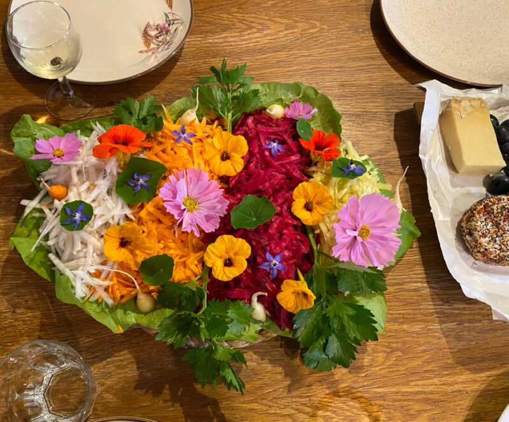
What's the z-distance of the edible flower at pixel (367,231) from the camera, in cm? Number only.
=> 63.7
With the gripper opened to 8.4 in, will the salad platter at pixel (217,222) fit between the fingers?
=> No.
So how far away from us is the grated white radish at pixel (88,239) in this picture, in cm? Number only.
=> 66.1
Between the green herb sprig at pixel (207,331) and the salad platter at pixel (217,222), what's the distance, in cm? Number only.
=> 10.9
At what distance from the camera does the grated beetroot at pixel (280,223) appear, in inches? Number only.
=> 26.5
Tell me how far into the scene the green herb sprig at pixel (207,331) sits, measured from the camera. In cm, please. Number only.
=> 61.5
